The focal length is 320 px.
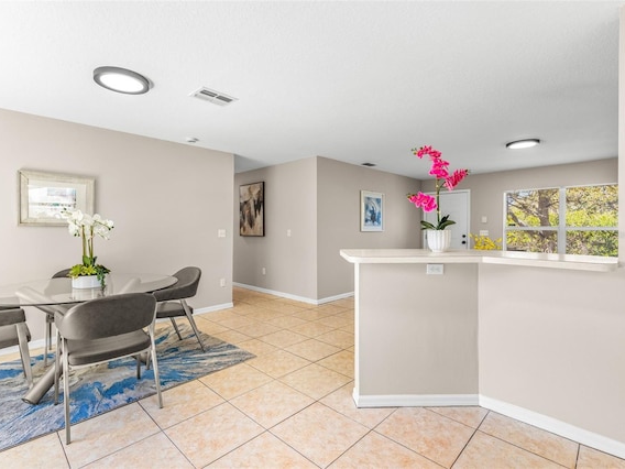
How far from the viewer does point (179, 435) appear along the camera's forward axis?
182 cm

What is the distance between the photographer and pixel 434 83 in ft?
8.25

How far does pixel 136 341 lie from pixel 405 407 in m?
1.83

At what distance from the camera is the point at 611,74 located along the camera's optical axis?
2411mm

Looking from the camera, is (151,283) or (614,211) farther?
(614,211)

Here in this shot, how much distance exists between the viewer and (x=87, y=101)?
2.78 metres

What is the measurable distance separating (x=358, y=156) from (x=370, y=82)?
102 inches

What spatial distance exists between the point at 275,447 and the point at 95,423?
114cm

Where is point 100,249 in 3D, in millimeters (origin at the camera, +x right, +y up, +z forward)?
(-2339, -163, 3465)

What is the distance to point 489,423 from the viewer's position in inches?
78.0

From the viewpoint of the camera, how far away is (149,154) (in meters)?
3.90

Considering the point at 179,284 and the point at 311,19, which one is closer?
the point at 311,19

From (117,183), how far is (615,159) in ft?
23.6

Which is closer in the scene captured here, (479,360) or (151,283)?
(479,360)

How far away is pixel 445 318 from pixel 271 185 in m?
4.15

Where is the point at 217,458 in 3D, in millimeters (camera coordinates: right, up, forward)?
(-494, -1155, 1644)

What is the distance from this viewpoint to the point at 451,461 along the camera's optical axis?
5.44ft

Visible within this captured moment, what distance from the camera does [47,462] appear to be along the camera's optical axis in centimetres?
158

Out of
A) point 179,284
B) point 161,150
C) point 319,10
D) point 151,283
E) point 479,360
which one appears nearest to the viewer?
point 319,10

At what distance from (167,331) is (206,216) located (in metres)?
1.62

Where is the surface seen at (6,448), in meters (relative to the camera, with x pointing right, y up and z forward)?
(-1.64, -1.15, 1.67)

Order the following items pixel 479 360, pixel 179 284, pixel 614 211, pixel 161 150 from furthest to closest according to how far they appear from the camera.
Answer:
pixel 614 211
pixel 161 150
pixel 179 284
pixel 479 360

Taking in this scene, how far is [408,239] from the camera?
23.2 feet
